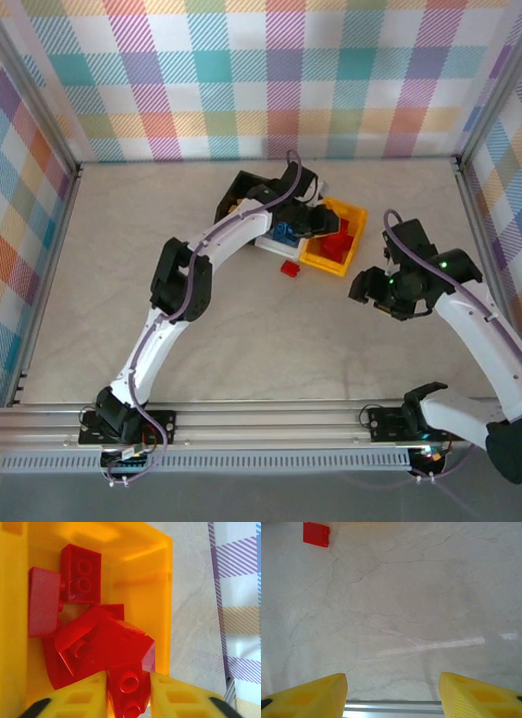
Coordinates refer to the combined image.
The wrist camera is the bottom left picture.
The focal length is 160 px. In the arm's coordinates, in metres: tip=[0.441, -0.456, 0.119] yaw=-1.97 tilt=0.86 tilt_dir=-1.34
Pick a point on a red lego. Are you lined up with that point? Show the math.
Red lego: at (131, 687)
Spot straight below the gripper: (129, 681)
Error right in the image ≈ -0.008 m
Error up in the image ≈ 0.002 m
Image right, in the arm's axes = (cos(yaw), sin(yaw)) = (cos(-1.97), sin(-1.97)) = (-0.389, -0.921)
Image up, in the arm's axes = (-sin(yaw), cos(yaw)) = (0.921, -0.389)
Move = error right × image right + error up × image up = -0.008 × (-0.389, -0.921) + 0.002 × (0.921, -0.389) = (0.005, 0.007) m
New position = tip + move = (0.441, -0.456) + (0.005, 0.007) = (0.446, -0.449) m
Length of the move = √(0.005² + 0.007²) = 0.009 m
Lined up (within 0.02 m)? 0.009 < 0.02, so yes
